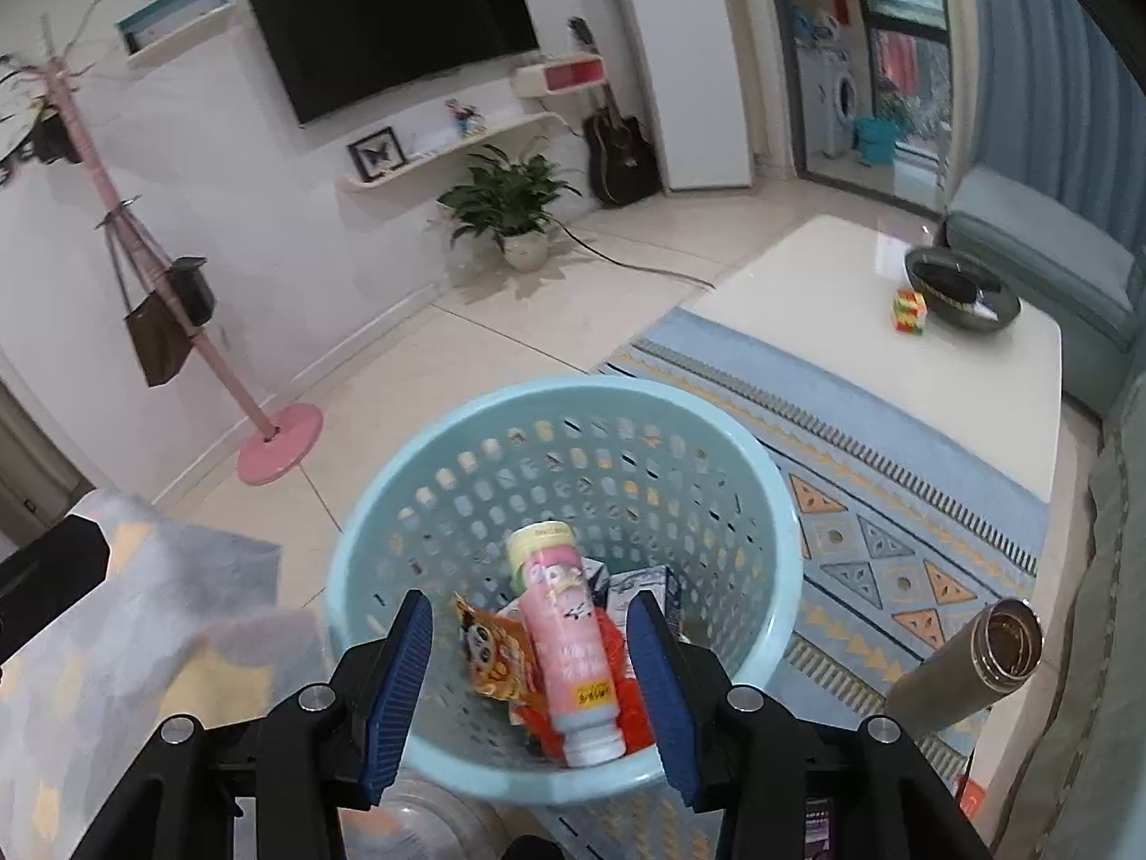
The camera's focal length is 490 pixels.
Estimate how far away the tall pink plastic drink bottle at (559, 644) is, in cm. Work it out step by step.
Real span: about 4.4 cm
Edge pixels: (536, 651), (600, 634)
Apparent span = sqrt((600 - 536)^2 + (651 - 634)^2) = 66 px
Distance from the camera = focal length * real span / apparent span = 490 * 4.4 / 66 = 32.7 cm
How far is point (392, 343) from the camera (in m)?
1.74
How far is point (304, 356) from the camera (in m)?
1.66
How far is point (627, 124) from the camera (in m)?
1.86
